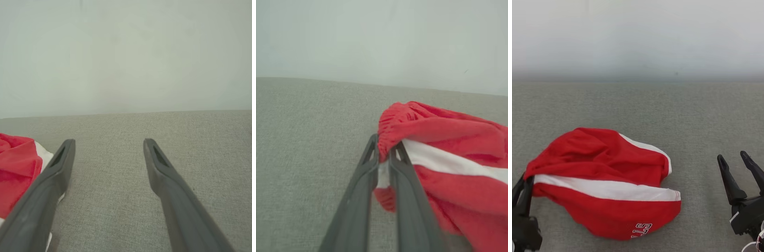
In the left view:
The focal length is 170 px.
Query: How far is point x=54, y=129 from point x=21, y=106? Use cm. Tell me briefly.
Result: The distance from point x=54, y=129 to point x=21, y=106 is 40.2cm.
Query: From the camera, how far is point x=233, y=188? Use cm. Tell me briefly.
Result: Seen from the camera, point x=233, y=188 lies at a depth of 18.9cm.
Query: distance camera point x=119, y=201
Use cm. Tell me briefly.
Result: In camera coordinates, point x=119, y=201 has a depth of 19.3cm.
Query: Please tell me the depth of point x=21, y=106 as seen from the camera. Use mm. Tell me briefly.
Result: The z-distance from the camera to point x=21, y=106 is 659mm.
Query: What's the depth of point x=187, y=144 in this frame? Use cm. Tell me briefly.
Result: From the viewpoint of this photo, point x=187, y=144 is 26.0cm away.
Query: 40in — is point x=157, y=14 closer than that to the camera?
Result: Yes.
